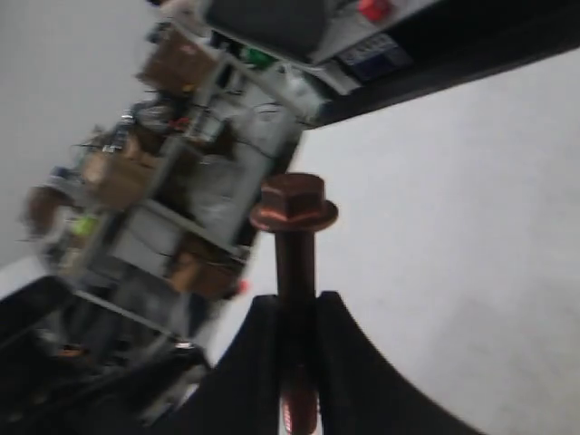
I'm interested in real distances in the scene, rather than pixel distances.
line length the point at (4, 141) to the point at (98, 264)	0.92 m.
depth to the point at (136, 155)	2.14 m.
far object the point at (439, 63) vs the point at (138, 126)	The point at (138, 126).
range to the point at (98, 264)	2.07 m.
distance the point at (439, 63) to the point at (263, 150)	1.75 m.
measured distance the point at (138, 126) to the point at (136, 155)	0.24 m.
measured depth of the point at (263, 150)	2.21 m.
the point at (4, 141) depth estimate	2.37 m.
